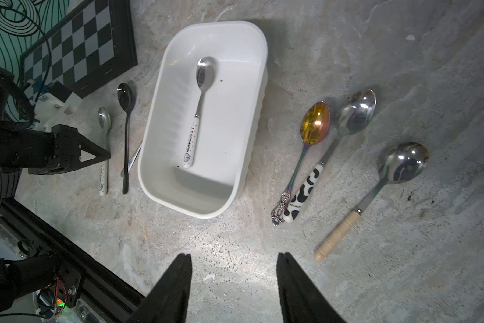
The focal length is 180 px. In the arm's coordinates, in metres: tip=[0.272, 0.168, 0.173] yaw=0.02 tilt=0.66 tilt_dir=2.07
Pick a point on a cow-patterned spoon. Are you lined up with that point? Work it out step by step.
Cow-patterned spoon: pixel (305, 190)
Where the gripper would land if it went straight down: (270, 213)
Gap right in the image ~ 0.047 m
Gap up in the image ~ 0.031 m
Image right, in the arm's axes = (cos(yaw), sin(yaw)) = (cos(0.02), sin(0.02)) = (1.000, 0.020)
Image up, in the arm's axes = (-sin(yaw), cos(yaw)) = (-0.020, 1.000)
Move = gap right * image right + gap up * image up = 0.047 * (1.000, 0.020) + 0.031 * (-0.020, 1.000) = (0.046, 0.032) m
Goal = tip + move = (0.272, 0.168) + (0.046, 0.032) = (0.318, 0.200) m
Distance to move = sqrt(0.046**2 + 0.032**2) = 0.056 m
Lined up (within 0.02 m)? 0.056 >= 0.02, so no
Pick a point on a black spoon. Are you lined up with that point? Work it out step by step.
Black spoon: pixel (125, 95)
Where the gripper would land if it went straight down: (270, 213)
Gap right in the image ~ -0.283 m
Gap up in the image ~ 0.203 m
Image right, in the arm's axes = (cos(yaw), sin(yaw)) = (cos(0.02), sin(0.02)) = (1.000, 0.020)
Image up, in the arm's axes = (-sin(yaw), cos(yaw)) = (-0.020, 1.000)
Move = gap right * image right + gap up * image up = -0.283 * (1.000, 0.020) + 0.203 * (-0.020, 1.000) = (-0.287, 0.197) m
Goal = tip + move = (0.272, 0.168) + (-0.287, 0.197) = (-0.015, 0.365) m
Distance to move = sqrt((-0.287)**2 + 0.197**2) = 0.348 m
Lined up (within 0.02 m)? 0.348 >= 0.02, so no
